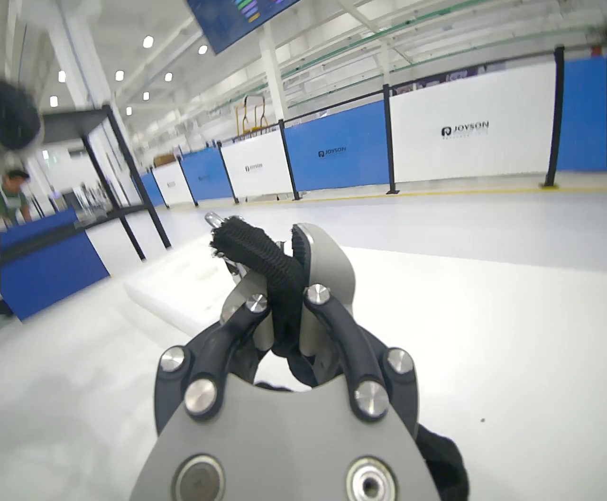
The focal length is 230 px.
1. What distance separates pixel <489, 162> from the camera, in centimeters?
229.2 centimeters
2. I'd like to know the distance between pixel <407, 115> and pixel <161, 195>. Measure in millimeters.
4621 millimeters
